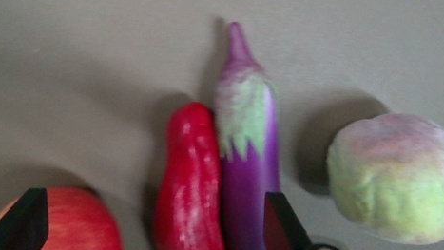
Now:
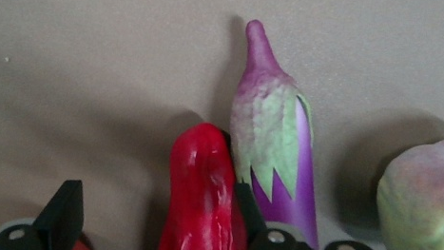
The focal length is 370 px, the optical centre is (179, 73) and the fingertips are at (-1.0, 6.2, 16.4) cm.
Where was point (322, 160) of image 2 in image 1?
[287, 131]
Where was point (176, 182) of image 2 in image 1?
[172, 148]
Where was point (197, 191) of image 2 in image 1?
[188, 154]
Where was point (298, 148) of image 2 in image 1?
[266, 121]
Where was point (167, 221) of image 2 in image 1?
[165, 177]
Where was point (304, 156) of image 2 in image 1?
[271, 127]
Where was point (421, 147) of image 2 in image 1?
[361, 121]
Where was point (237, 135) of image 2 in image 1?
[219, 111]
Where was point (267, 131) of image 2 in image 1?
[242, 108]
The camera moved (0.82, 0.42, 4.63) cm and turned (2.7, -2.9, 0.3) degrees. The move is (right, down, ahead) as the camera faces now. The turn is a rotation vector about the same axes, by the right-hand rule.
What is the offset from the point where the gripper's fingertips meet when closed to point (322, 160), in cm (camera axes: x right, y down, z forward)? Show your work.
Same point in image 1: (287, 131)
Lens distortion: small, but the point shifts too little to triangulate reliably
Estimated depth ~ 19.4 cm
Right of the camera = (x - centre x) * depth / focal length = (322 - 179) * 19.4 / 370 = 7.5 cm
Down from the camera = (y - centre y) * depth / focal length = (160 - 73) * 19.4 / 370 = 4.6 cm
From the fingertips = (right, down, depth) - fingertips = (7.5, 4.6, 19.4) - (-1.0, 6.2, 16.4) = (8.5, -1.6, 3.0) cm
If I closed now, would that point be between the fingertips? no
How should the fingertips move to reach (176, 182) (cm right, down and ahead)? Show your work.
Same point in image 1: (172, 148)
Lens distortion: small
Without the rotation = (172, 148) rotated by (-2.7, 2.9, -0.3) degrees = (191, 166)
Shift in y = 166 - 182 = -16 px
Pixels from centre = 166 - 73 = 93 px
Depth = (focal length * move down - pixels from centre * move ahead) / shift = (370 * 0.42 - 93 * 4.63) / (-16) = (155.4 - 430.59) / (-16) = -275.19 / (-16) = 17.2 cm
Right of the camera = (x - centre x) * depth / focal length = (176 - 179) * 17.2 / 370 = -0.1 cm
Down from the camera = (y - centre y) * depth / focal length = (182 - 73) * 17.2 / 370 = 5.1 cm
From the fingertips = (right, down, depth) - fingertips = (-0.1, 5.1, 17.2) - (-1.0, 6.2, 16.4) = (0.9, -1.1, 0.8) cm
If I closed now, would that point be between the fingertips? maybe
